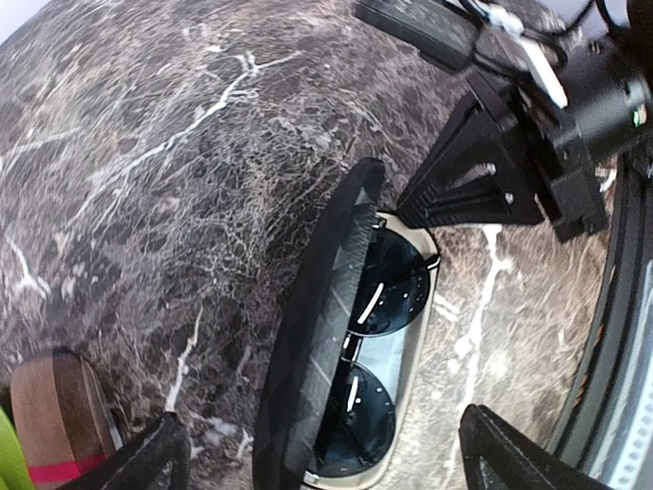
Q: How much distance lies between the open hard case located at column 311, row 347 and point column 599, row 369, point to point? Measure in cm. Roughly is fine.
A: 24 cm.
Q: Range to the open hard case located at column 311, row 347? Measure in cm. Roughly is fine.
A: 11 cm.
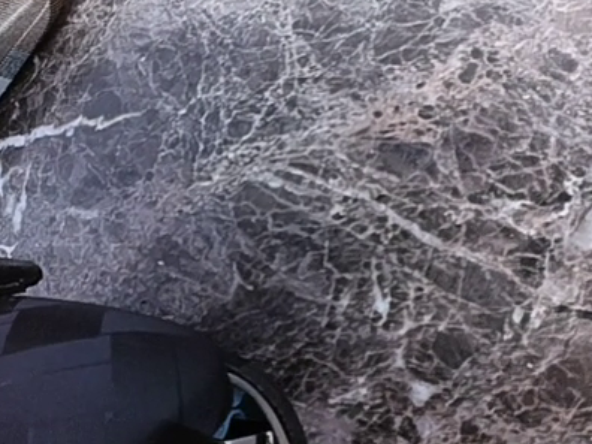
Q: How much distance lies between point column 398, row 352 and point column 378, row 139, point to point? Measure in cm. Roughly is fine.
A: 5 cm.
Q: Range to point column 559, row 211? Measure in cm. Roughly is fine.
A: 10 cm.
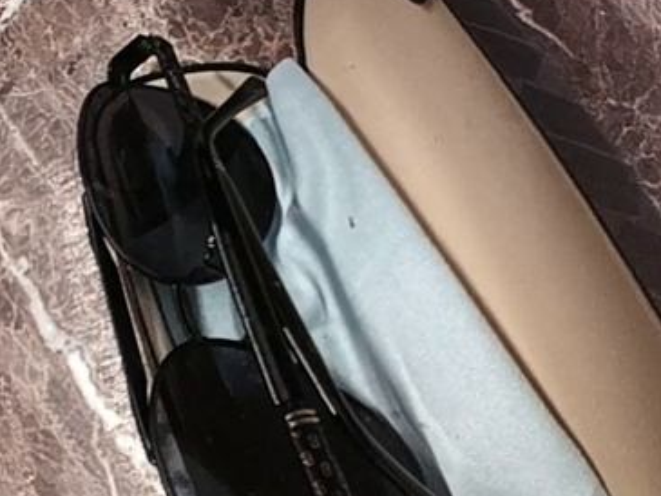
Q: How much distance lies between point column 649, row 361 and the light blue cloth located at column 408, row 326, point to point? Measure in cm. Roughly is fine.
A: 5 cm.
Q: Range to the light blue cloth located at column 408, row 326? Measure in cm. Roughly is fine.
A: 13 cm.
